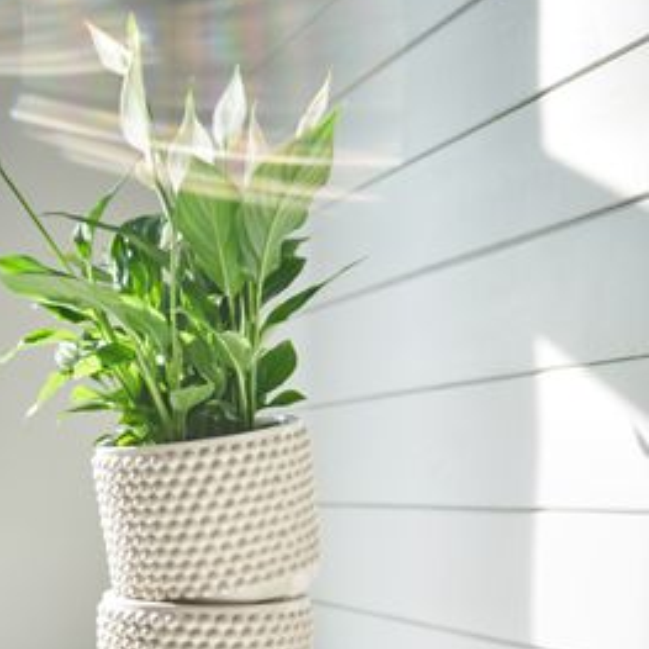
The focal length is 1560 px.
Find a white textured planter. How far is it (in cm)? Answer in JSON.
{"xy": [210, 516], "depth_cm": 104.4}
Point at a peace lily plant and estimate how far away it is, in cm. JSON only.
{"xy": [171, 267], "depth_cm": 104.3}
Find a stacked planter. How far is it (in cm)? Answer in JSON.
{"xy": [208, 630], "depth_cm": 103.9}
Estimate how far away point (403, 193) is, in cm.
136.5
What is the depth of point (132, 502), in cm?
106.1
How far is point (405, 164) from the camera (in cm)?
135.9
